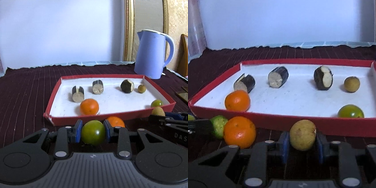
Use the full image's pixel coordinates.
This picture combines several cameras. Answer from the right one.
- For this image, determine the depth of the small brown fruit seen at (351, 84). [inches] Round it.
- That's 11 inches.
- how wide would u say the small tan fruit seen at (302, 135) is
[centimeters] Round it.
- I'd say 2 centimeters.
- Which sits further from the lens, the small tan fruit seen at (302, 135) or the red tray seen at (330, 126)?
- The red tray is the more distant one.
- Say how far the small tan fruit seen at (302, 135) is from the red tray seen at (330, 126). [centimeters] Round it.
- I get 7 centimeters.
